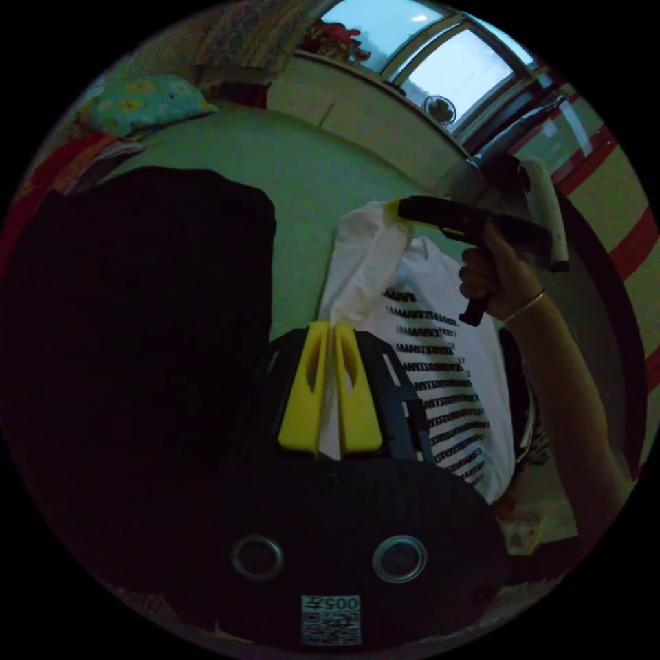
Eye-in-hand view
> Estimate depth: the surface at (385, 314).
342 mm.
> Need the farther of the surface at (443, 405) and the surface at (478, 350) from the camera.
The surface at (478, 350).
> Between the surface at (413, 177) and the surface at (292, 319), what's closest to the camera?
The surface at (292, 319).
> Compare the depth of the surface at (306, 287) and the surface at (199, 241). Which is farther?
The surface at (306, 287).
